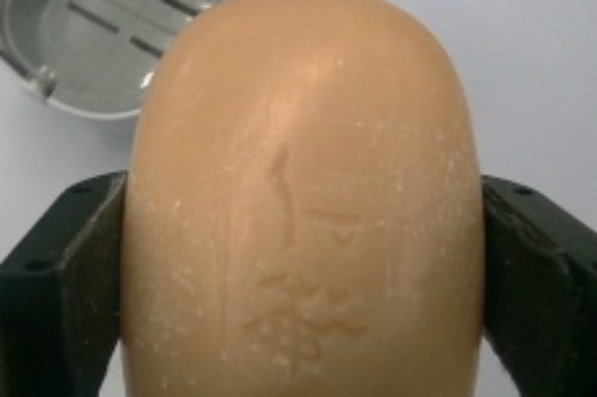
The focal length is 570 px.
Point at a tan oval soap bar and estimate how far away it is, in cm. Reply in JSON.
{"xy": [303, 223], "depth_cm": 8.2}
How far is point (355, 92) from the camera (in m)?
0.087
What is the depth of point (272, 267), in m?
0.081
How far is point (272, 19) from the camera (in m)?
0.094
